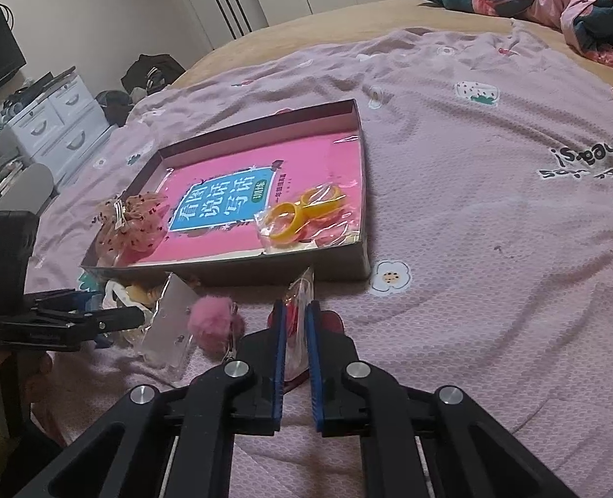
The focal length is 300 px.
### In this picture, how far from the camera is pixel x=451, y=333?
A) 39.6 cm
B) 10.2 cm
C) 25.2 cm
D) 16.0 cm
D

### distance camera pixel x=450, y=346
A) 8.1 cm
B) 15.5 cm
B

### Give me the range from the camera to pixel x=306, y=161.
A) 33.0 cm
B) 17.0 cm
A

### Estimate the camera's range to pixel x=177, y=41.
A) 498.0 cm
B) 236.5 cm
B

